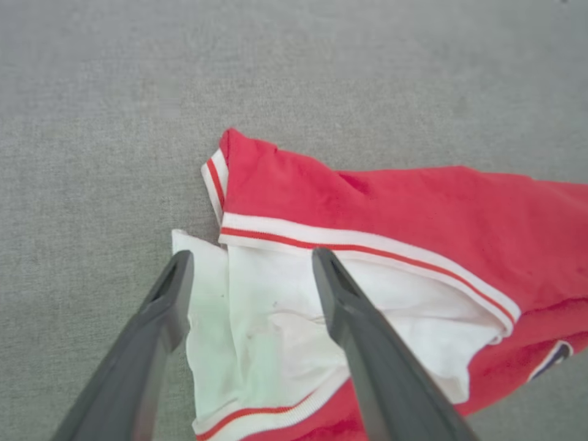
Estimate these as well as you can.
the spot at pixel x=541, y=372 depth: 18.5 centimetres
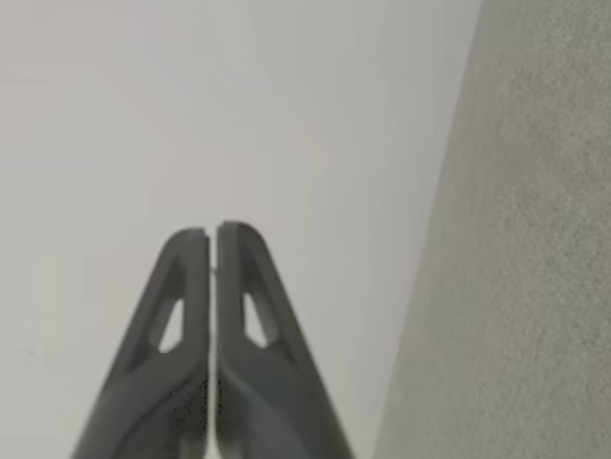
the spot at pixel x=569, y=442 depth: 29.9 centimetres
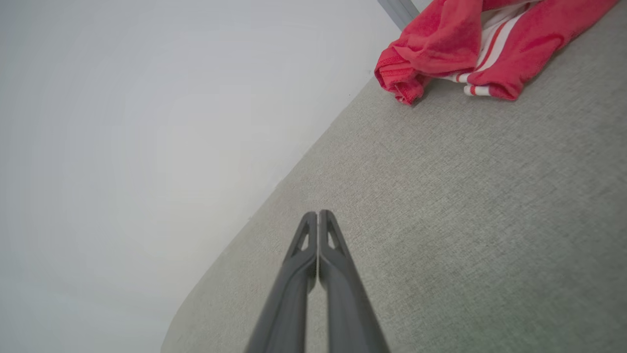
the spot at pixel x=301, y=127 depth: 59.5 centimetres
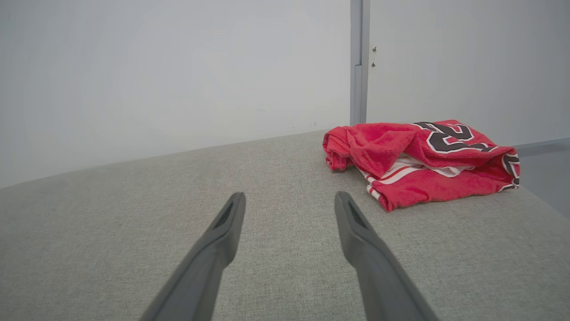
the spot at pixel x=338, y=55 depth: 55.5 centimetres
